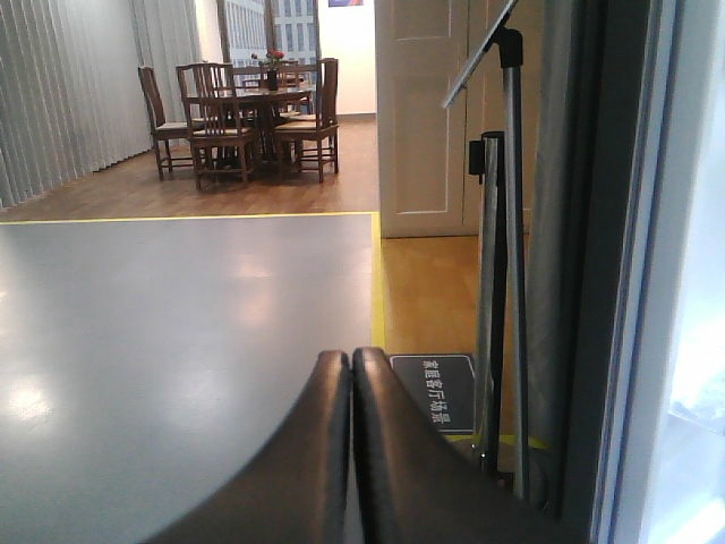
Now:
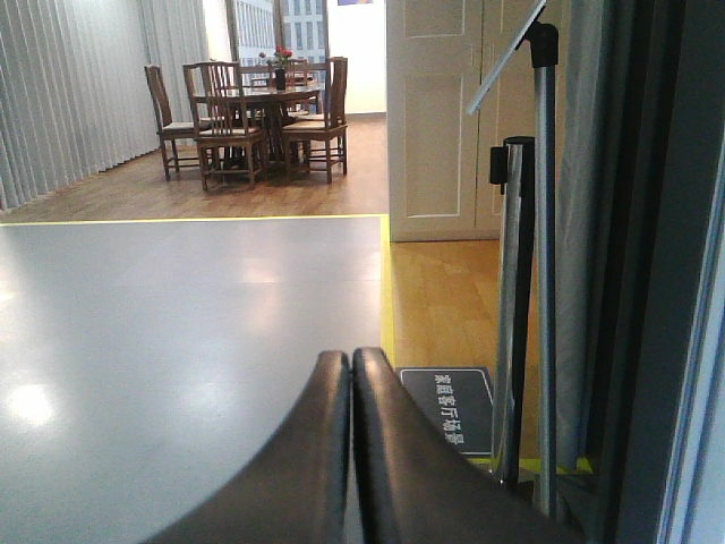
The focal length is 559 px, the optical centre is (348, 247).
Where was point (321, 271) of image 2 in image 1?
[313, 266]
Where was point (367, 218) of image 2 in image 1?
[358, 215]
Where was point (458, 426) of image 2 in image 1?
[444, 407]
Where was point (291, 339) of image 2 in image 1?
[286, 329]
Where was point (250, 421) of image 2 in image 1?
[248, 404]
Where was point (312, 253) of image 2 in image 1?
[304, 249]
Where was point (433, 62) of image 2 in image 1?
[421, 64]
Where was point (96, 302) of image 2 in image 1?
[95, 296]
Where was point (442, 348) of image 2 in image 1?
[430, 336]
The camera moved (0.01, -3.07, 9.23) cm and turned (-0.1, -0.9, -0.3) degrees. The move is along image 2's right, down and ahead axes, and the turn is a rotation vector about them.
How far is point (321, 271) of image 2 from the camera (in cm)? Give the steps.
In image 1: (313, 266)
Lens distortion: small
Without the rotation = (313, 266) rotated by (0.1, 0.9, 0.3) degrees = (322, 265)
Shift in y = 265 - 271 = -6 px, too small to triangulate
Depth by eye ≈ 286.7 cm
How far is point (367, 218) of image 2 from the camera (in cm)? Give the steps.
In image 1: (358, 215)
Lens distortion: small
Without the rotation = (358, 215) rotated by (0.1, 0.9, 0.3) degrees = (367, 214)
Shift in y = 214 - 218 = -4 px, too small to triangulate
Depth by eye ≈ 371.3 cm
